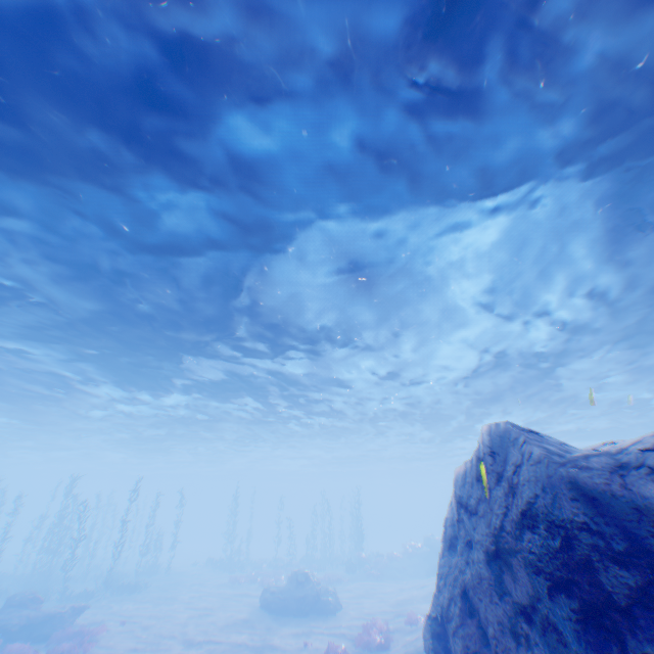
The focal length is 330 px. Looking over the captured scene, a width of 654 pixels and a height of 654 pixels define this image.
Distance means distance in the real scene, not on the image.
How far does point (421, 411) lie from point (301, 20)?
25504mm

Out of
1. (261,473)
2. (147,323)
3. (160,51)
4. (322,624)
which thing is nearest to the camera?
(160,51)

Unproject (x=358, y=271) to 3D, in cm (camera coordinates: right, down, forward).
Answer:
(107, -191, 1122)

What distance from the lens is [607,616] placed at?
3.58m

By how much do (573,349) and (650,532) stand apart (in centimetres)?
1551

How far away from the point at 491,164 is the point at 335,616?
24.7 meters

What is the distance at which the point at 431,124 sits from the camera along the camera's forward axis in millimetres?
6953

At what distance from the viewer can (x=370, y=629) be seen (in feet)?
50.6

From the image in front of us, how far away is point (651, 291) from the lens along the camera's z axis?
12.1 metres

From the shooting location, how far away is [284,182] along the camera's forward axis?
822cm

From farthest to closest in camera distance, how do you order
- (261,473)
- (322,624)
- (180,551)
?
(261,473) → (180,551) → (322,624)

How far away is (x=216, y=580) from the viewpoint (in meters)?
29.7

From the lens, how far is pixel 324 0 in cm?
529

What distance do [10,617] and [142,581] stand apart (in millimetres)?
15720

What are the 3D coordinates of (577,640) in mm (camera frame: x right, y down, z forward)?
(2810, 3508, 3662)

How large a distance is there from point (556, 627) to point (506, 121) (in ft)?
28.0

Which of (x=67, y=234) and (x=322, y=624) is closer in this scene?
(x=67, y=234)

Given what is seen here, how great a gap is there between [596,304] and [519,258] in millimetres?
5062

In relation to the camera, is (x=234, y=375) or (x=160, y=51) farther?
(x=234, y=375)

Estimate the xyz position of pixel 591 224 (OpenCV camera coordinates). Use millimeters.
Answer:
(7516, -2922, 9305)

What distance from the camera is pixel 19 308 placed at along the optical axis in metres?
13.5

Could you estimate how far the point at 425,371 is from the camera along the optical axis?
62.5 feet

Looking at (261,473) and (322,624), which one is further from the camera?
(261,473)
